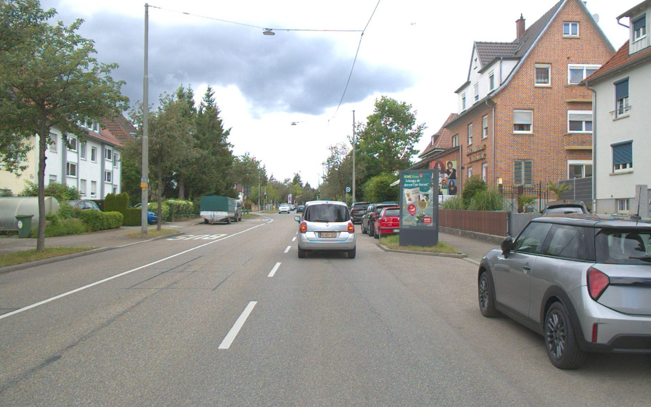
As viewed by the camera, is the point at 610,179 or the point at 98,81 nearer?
the point at 98,81

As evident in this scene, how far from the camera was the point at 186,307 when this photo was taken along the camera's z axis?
830 centimetres

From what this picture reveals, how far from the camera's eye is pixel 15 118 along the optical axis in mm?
16096

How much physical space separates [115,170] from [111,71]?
39.1 meters

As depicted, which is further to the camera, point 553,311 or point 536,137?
point 536,137

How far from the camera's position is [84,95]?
16.7m

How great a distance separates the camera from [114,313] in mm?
7878

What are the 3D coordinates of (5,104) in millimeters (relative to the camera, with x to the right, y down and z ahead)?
(-7670, -2259, 13791)

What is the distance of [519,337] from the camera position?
6.73 meters

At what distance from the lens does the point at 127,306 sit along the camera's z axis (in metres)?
8.54

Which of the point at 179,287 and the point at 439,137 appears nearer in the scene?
the point at 179,287

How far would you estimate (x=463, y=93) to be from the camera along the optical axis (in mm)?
46204

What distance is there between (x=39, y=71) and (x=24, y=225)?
9.14 meters

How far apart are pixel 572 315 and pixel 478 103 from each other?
3602 cm

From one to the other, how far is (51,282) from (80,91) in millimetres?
7218

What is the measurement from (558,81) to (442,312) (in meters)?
32.8

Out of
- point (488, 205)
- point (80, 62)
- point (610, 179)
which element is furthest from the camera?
point (610, 179)

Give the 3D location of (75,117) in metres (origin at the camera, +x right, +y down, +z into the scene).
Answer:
(-7.41, -2.43, 17.03)

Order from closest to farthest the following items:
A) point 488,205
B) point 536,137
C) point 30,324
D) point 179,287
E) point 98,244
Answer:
point 30,324 → point 179,287 → point 98,244 → point 488,205 → point 536,137

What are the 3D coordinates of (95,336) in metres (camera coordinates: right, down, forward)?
(-2.63, 1.44, 6.57)

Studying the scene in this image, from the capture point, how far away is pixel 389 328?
23.0 ft

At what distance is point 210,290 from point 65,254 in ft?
29.1

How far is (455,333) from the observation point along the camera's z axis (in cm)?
690
